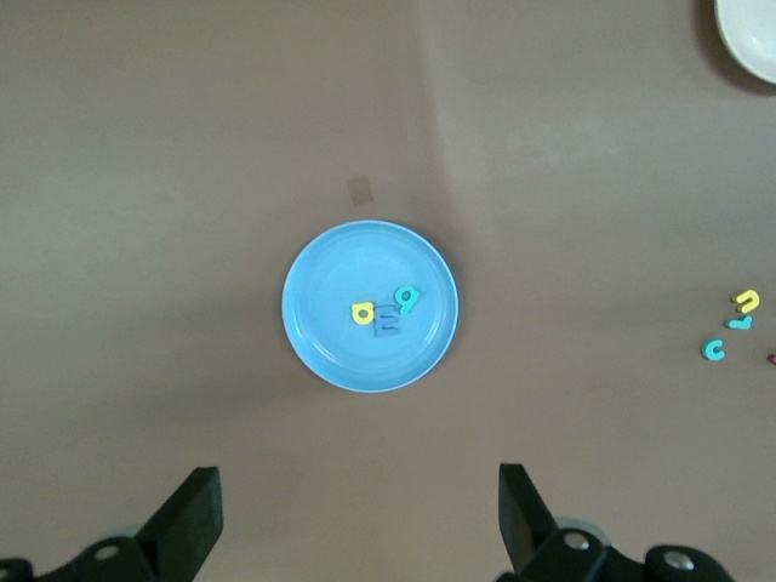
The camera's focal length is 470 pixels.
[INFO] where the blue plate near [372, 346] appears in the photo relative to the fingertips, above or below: above
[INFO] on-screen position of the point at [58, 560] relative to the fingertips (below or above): below
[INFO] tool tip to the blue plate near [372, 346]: 0.393 meters
